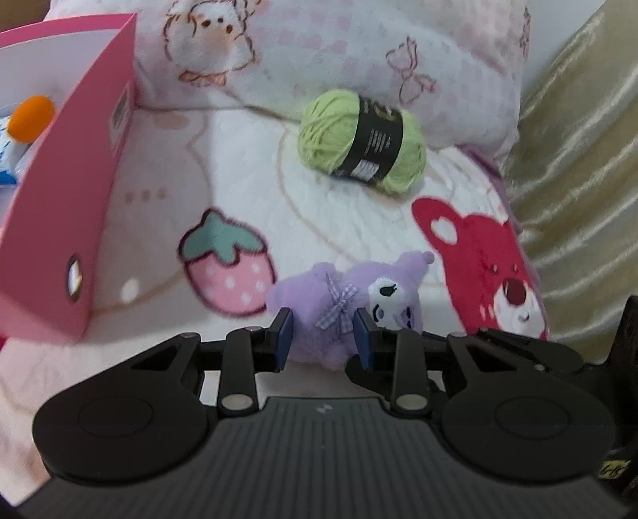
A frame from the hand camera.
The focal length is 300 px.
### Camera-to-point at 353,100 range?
22.8 centimeters

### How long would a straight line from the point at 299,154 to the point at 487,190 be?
27.7 centimeters

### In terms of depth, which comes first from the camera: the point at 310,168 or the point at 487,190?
The point at 310,168

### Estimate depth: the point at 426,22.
25.0 centimeters

